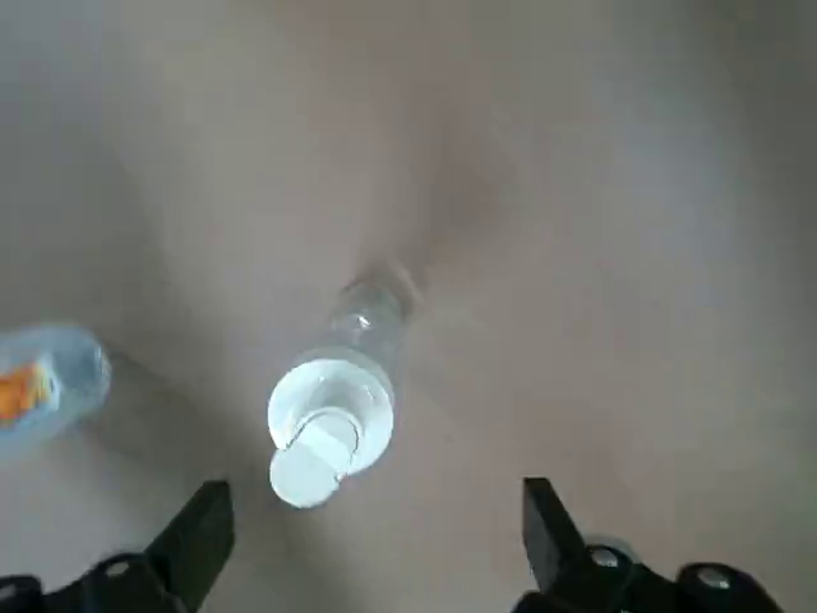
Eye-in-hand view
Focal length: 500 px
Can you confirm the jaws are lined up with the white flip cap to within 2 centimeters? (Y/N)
N
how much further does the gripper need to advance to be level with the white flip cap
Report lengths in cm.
5 centimeters
